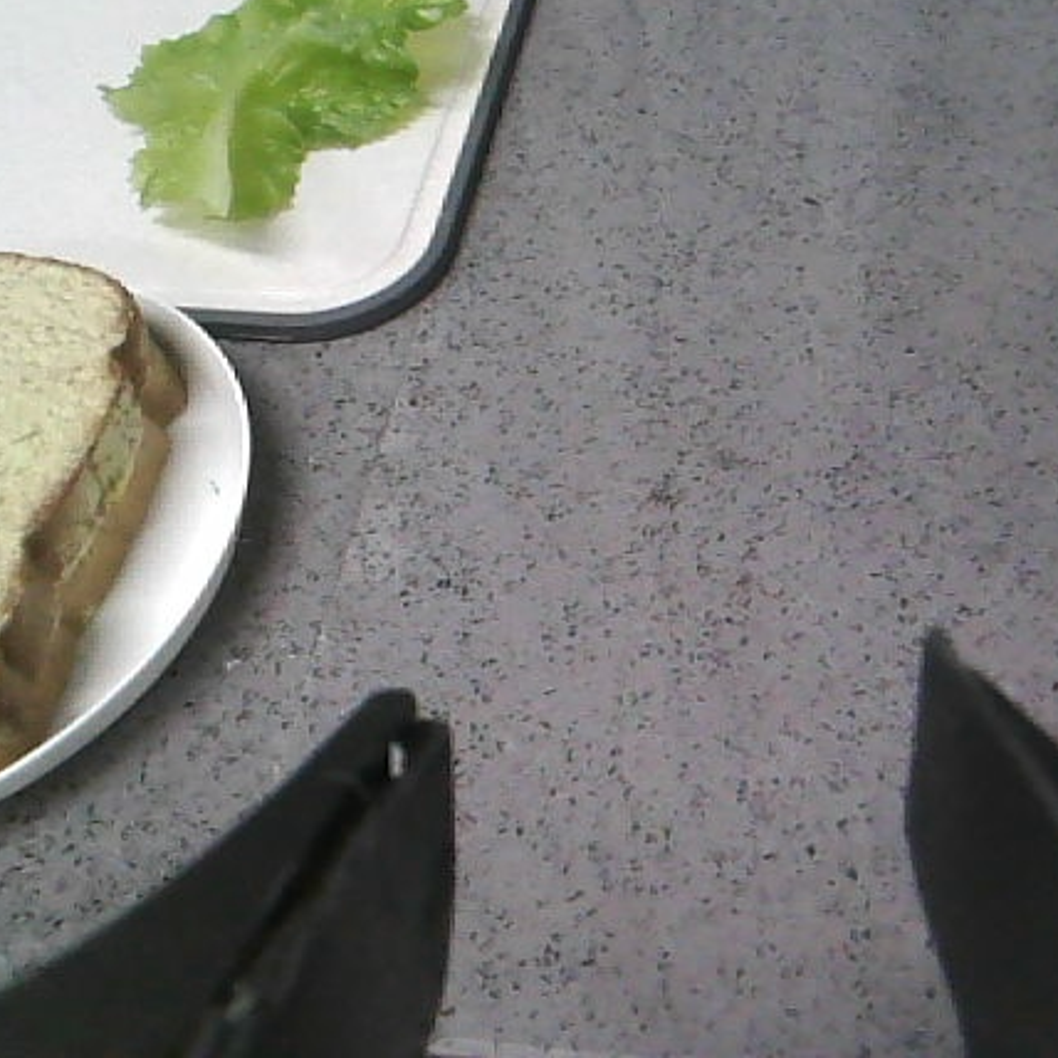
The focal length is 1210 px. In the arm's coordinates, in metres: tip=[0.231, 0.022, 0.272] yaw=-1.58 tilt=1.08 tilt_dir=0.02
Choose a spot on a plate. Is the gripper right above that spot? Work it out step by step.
Plate: at (176, 562)
Spot straight below the gripper: below the image
Error right in the image ≈ -0.138 m
Error up in the image ≈ 0.135 m
Image right, in the arm's axes = (cos(yaw), sin(yaw)) = (cos(-1.58), sin(-1.58)) = (-0.009, -1.000)
Image up, in the arm's axes = (-sin(yaw), cos(yaw)) = (1.000, -0.009)
Move = error right × image right + error up × image up = -0.138 × (-0.009, -1.000) + 0.135 × (1.000, -0.009) = (0.136, 0.137) m
Goal = tip + move = (0.231, 0.022) + (0.136, 0.137) = (0.367, 0.159) m
Length of the move = √(0.136² + 0.137²) = 0.193 m
Lined up (within 0.02 m)? 0.193 ≥ 0.02, so no
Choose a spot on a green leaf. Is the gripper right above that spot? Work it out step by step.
Green leaf: at (302, 70)
Spot straight below the gripper: below the image
Error right in the image ≈ -0.135 m
Error up in the image ≈ 0.334 m
Image right, in the arm's axes = (cos(yaw), sin(yaw)) = (cos(-1.58), sin(-1.58)) = (-0.009, -1.000)
Image up, in the arm's axes = (-sin(yaw), cos(yaw)) = (1.000, -0.009)
Move = error right × image right + error up × image up = -0.135 × (-0.009, -1.000) + 0.334 × (1.000, -0.009) = (0.335, 0.132) m
Goal = tip + move = (0.231, 0.022) + (0.335, 0.132) = (0.566, 0.154) m
Length of the move = √(0.335² + 0.132²) = 0.360 m
Lined up (within 0.02 m)? 0.360 ≥ 0.02, so no
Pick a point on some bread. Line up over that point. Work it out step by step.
Bread: at (23, 389)
Spot straight below the gripper: below the image
Error right in the image ≈ -0.175 m
Error up in the image ≈ 0.167 m
Image right, in the arm's axes = (cos(yaw), sin(yaw)) = (cos(-1.58), sin(-1.58)) = (-0.009, -1.000)
Image up, in the arm's axes = (-sin(yaw), cos(yaw)) = (1.000, -0.009)
Move = error right × image right + error up × image up = -0.175 × (-0.009, -1.000) + 0.167 × (1.000, -0.009) = (0.169, 0.173) m
Goal = tip + move = (0.231, 0.022) + (0.169, 0.173) = (0.400, 0.195) m
Length of the move = √(0.169² + 0.173²) = 0.242 m
Lined up before moving (within 0.02 m)? 0.242 ≥ 0.02, so no
